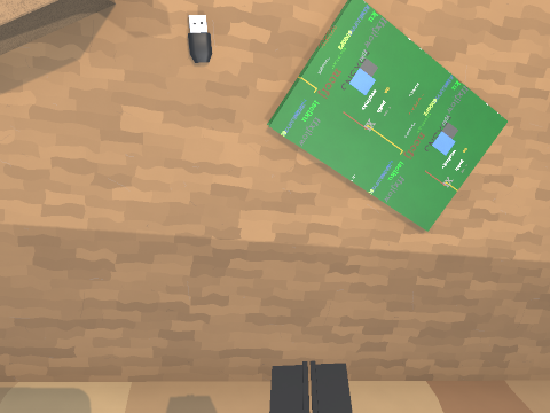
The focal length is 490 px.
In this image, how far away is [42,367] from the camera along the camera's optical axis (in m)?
0.42

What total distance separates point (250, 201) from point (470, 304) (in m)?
0.24

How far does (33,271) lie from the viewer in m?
0.40

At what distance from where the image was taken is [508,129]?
0.42 metres

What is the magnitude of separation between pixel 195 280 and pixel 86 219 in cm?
9.9

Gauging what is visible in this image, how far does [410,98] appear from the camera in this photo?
1.262 feet

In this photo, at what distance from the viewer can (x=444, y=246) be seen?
444 millimetres

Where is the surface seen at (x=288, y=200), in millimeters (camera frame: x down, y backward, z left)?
(-5, -408, -11)

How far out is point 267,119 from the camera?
38.6 cm

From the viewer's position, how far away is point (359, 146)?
391mm

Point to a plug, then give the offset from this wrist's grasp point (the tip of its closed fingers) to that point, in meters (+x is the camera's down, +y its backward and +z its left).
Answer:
[199,39], offset (-0.173, -0.200, 0.064)

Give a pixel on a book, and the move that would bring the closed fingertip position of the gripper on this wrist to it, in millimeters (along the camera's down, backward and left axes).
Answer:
[387, 116], offset (-126, -234, -80)

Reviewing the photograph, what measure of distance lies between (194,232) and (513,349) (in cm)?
35.4

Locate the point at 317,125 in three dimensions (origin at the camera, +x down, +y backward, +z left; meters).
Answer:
(-0.063, -0.381, -0.034)

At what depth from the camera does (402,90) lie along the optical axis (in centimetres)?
38.2

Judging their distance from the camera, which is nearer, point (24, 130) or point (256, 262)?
point (24, 130)

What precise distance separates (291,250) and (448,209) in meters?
0.15
